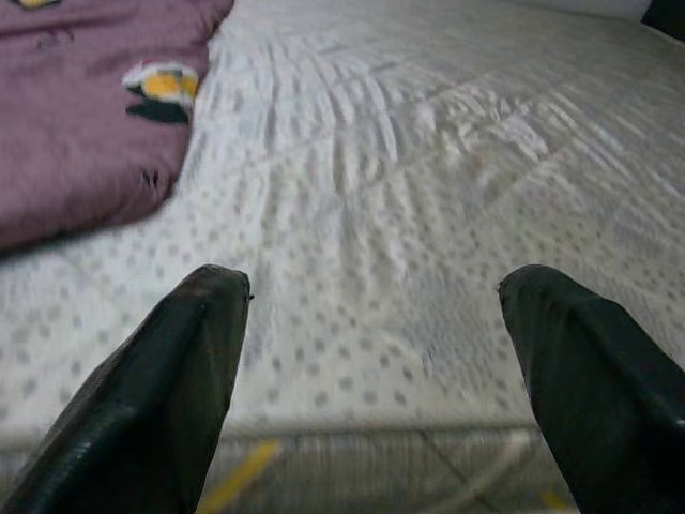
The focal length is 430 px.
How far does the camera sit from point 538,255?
0.375 m

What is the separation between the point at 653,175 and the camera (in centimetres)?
53.6

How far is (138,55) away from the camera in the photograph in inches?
19.30

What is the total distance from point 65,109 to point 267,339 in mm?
288

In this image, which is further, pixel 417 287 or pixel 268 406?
pixel 417 287

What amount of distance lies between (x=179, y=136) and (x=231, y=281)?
1.168ft

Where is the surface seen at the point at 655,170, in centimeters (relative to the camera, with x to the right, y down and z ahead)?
(39.5, -10.1, 54.9)

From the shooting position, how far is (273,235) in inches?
13.42

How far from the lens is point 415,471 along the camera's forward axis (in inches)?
9.43

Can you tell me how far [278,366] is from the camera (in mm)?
255

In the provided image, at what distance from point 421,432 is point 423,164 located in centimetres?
29.6

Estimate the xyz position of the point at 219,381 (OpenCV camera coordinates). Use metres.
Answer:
(-0.023, 0.025, 0.083)

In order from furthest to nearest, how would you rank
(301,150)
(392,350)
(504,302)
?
(301,150) → (392,350) → (504,302)

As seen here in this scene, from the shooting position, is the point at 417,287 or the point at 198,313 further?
the point at 417,287

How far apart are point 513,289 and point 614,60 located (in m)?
1.127

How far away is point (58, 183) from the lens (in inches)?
11.35

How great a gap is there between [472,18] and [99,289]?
1.071 m

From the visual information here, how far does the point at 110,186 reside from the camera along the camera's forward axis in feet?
1.013

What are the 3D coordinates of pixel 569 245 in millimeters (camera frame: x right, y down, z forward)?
(206, -5, 393)

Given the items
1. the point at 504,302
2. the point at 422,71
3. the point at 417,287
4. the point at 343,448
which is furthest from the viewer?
the point at 422,71

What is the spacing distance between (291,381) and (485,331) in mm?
138

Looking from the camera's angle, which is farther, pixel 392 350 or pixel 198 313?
pixel 392 350

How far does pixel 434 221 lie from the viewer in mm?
389
